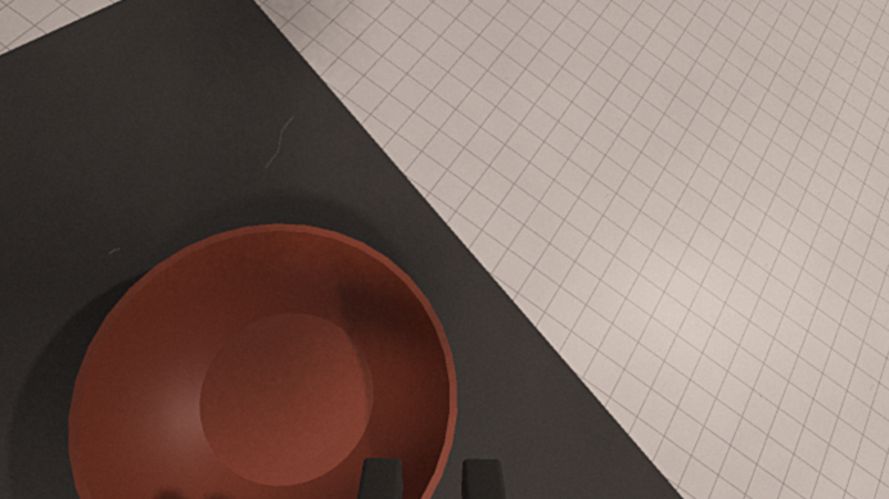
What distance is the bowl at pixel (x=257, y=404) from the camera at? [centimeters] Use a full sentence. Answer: The camera is separated from the bowl by 19.7 centimeters.
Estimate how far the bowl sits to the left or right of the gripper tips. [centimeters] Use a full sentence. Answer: To line the gripper up with the bowl, it needs to move 7.7 centimeters to the left.
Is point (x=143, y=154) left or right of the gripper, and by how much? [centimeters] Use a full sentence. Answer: Taken left-right from the claw, point (x=143, y=154) is located 14.0 centimeters to the left.
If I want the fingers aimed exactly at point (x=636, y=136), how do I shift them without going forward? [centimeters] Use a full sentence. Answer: To face point (x=636, y=136) head-on, the hand should translate 12.3 centimeters to the right and 5.6 centimeters up.
